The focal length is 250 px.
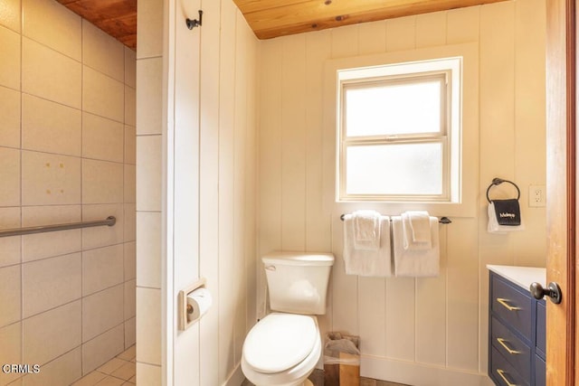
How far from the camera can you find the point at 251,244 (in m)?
1.76

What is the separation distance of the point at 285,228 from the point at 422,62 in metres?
1.41

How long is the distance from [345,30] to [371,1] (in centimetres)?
25

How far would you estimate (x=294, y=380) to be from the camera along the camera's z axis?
1057 millimetres

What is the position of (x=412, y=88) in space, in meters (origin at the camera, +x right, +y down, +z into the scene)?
(0.85, -0.72, 1.72)

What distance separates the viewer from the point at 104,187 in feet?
5.85

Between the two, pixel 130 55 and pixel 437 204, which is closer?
pixel 437 204

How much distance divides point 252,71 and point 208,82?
62 cm

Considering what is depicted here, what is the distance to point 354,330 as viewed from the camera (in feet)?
5.48

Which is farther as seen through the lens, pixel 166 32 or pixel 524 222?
pixel 524 222

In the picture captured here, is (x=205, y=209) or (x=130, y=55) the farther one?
(x=130, y=55)

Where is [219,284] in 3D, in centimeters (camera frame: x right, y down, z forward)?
(-38, 50, 135)

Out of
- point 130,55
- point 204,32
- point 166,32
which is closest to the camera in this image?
point 166,32

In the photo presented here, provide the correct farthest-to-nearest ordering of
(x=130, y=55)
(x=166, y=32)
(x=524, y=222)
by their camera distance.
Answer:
(x=130, y=55), (x=524, y=222), (x=166, y=32)

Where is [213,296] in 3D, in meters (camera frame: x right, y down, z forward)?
(-0.39, 0.54, 1.30)

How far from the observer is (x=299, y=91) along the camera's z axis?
178 cm

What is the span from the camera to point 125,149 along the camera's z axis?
1.93 m

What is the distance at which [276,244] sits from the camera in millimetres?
1812

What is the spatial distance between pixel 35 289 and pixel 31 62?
128 centimetres

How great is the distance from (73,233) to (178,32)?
1.44 m

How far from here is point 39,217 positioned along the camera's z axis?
1.42 m

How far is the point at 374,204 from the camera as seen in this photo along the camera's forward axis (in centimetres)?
163

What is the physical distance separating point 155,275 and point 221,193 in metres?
0.54
